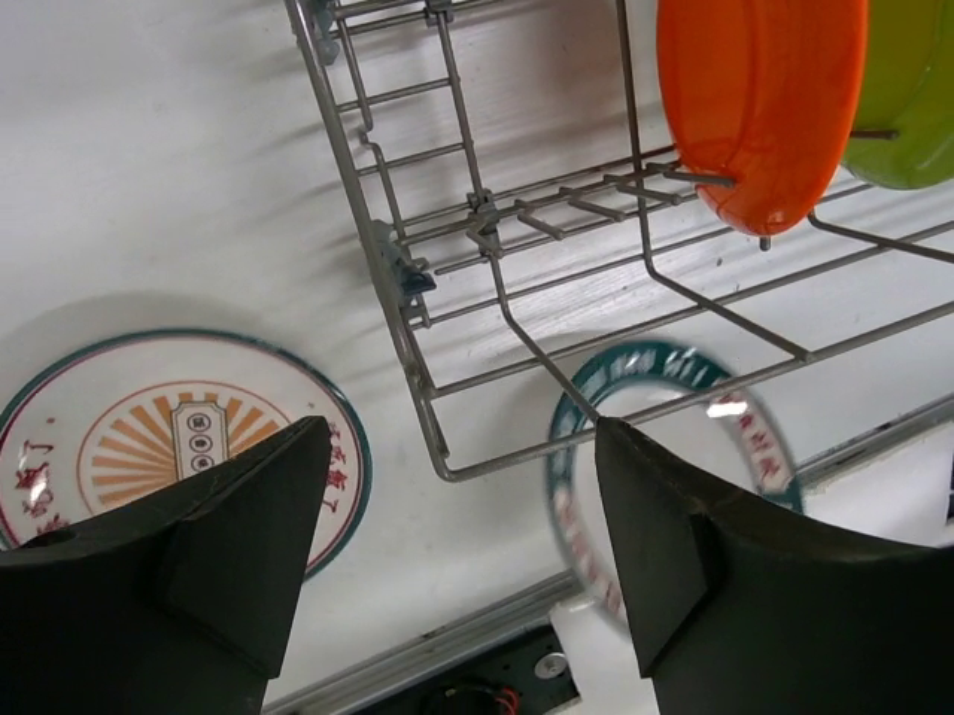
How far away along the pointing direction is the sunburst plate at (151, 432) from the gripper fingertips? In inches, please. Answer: 3.7 in.
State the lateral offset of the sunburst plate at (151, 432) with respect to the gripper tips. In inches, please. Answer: 7.0 in to the left or so.
